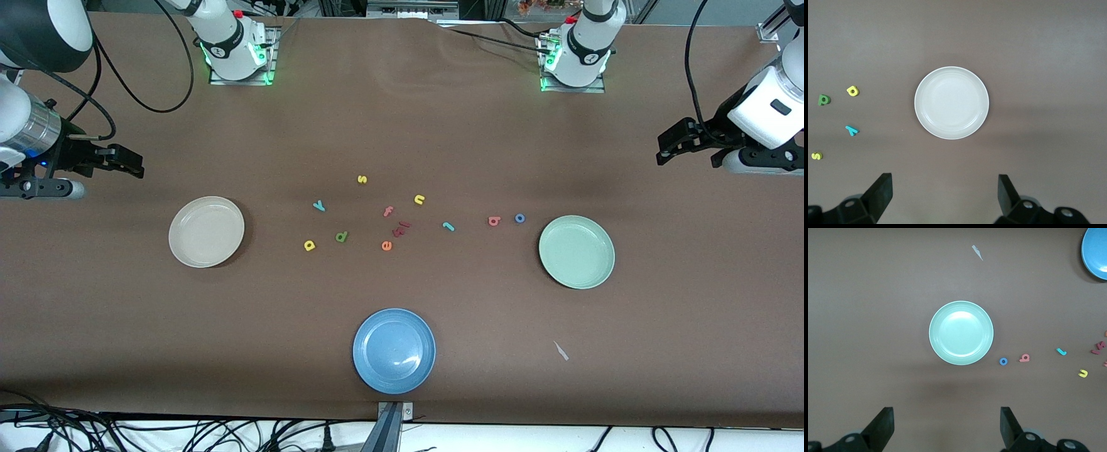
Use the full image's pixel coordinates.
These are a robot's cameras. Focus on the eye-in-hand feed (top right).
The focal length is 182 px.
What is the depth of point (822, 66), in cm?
47.7
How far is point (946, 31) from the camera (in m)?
0.462
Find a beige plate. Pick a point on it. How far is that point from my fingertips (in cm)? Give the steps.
Where the fingertips would meet: at (946, 178), depth ~ 16.4 cm
Beige plate: at (951, 102), depth ~ 49.9 cm
Forward = object depth - fingertip depth = 49.9 - 16.4 = 33.5 cm
Right of the fingertips ~ -1.0 cm
Down from the fingertips ~ -8.8 cm
Distance = sqrt(forward**2 + right**2 + down**2) = sqrt(33.5**2 + (-1.0)**2 + (-8.8)**2) = 34.7 cm
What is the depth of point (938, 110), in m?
0.503
